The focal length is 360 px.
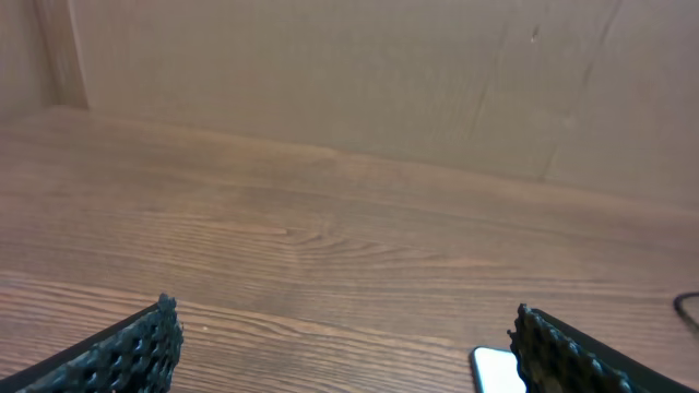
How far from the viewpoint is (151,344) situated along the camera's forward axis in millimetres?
82

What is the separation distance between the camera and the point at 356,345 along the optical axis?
11.15 inches

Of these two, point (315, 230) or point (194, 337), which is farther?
point (315, 230)

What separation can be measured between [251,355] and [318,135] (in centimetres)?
41.5

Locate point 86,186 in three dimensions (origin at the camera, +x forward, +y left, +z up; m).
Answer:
(0.421, 0.316, 0.014)

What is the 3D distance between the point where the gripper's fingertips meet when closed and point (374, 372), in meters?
0.20

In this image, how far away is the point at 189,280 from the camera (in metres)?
0.32

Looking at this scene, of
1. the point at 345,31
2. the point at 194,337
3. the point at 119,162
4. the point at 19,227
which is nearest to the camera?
the point at 194,337

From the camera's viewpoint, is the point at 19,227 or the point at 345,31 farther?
the point at 345,31

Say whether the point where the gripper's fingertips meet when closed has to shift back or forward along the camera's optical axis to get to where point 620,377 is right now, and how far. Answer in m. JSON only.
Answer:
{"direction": "back", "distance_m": 0.035}

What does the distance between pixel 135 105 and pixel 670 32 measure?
33.06 inches

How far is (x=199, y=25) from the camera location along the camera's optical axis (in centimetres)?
54.3

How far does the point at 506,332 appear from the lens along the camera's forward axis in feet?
1.04

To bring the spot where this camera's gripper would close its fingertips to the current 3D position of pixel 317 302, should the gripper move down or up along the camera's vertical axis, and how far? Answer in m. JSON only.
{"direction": "down", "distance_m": 0.060}

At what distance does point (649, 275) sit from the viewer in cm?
42.2

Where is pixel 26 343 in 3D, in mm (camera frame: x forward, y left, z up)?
(247, 227, -102)

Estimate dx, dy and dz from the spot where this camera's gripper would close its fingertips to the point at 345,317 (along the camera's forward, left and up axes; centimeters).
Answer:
(21.2, 0.3, -7.0)

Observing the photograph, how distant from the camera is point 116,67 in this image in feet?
1.91

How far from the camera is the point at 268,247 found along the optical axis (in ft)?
1.22

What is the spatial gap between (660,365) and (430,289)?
0.20m

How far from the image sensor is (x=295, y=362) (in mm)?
263

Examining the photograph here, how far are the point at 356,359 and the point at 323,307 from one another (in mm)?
57

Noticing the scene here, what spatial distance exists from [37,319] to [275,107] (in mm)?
424

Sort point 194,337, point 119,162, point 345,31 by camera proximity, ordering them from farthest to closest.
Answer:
point 345,31 > point 119,162 > point 194,337

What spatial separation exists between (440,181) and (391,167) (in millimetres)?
82

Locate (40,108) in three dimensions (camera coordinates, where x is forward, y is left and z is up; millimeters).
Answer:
(592, 522, 150)

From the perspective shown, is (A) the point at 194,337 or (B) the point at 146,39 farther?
(B) the point at 146,39
